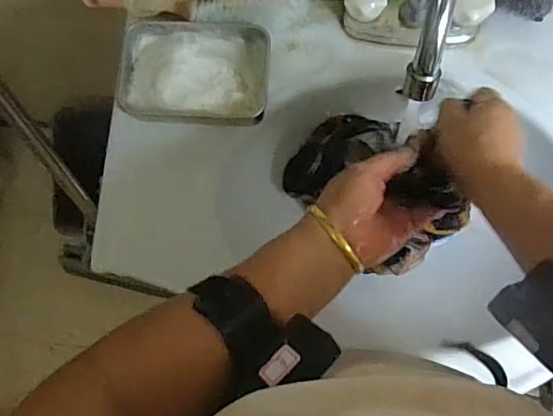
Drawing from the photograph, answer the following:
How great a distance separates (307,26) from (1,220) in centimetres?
93.6

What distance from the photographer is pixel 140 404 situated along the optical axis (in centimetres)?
28.4

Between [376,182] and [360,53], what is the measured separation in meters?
0.22

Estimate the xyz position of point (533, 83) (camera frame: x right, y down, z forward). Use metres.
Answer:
(0.261, -0.126, 0.533)

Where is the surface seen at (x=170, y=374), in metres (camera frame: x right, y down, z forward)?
(-0.060, 0.094, 0.304)

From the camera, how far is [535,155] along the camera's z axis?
0.53 m

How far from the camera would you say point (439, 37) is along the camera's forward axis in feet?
1.09

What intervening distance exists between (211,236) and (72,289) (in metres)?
0.92

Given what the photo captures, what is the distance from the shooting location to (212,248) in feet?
1.78

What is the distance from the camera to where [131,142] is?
54.2 centimetres

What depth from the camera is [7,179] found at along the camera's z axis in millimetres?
1208

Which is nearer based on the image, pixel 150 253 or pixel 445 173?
pixel 445 173

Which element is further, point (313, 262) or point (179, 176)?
point (179, 176)

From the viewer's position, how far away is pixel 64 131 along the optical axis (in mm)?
1090

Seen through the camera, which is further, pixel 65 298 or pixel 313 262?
pixel 65 298

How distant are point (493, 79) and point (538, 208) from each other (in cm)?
24.3

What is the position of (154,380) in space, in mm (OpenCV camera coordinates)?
(-68, 96, 299)

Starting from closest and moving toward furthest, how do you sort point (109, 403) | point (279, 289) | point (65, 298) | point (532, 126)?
point (109, 403), point (279, 289), point (532, 126), point (65, 298)

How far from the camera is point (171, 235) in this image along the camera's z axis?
0.54 m

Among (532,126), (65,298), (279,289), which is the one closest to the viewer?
(279,289)

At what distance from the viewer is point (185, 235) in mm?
541

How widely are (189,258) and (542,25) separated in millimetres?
427

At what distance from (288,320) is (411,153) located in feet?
0.58
